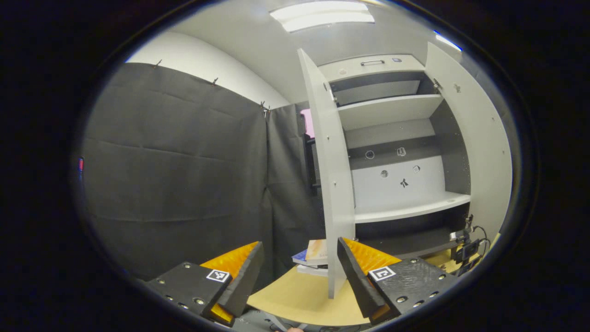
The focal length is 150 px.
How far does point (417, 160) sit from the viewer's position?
56.2 centimetres

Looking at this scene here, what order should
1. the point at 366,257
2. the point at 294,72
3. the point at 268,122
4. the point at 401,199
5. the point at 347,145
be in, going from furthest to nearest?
the point at 294,72
the point at 268,122
the point at 347,145
the point at 401,199
the point at 366,257

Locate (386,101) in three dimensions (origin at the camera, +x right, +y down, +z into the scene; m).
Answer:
(0.354, -0.296, 0.445)

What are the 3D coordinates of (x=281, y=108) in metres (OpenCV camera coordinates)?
(-0.151, -0.663, 1.336)

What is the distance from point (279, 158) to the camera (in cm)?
123.1

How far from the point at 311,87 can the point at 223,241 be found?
1044mm

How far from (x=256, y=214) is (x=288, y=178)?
0.41 m

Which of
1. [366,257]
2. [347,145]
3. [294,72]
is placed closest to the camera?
[366,257]

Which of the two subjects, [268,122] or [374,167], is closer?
[374,167]

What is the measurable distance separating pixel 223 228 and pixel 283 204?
51.6 cm

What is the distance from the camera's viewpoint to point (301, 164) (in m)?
1.16

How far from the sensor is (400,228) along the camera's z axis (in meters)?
0.55

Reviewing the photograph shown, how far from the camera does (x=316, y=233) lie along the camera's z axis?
102.7cm

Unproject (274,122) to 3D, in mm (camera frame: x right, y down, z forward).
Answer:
(-210, -490, 1322)

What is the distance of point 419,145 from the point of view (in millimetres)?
559

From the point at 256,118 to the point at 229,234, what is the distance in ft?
3.83

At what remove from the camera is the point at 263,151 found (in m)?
1.29

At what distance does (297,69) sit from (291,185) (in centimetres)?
201.7

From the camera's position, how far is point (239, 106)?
1159 millimetres

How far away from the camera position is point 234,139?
1054 millimetres

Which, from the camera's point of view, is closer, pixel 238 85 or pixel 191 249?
pixel 191 249

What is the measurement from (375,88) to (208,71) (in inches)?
61.77
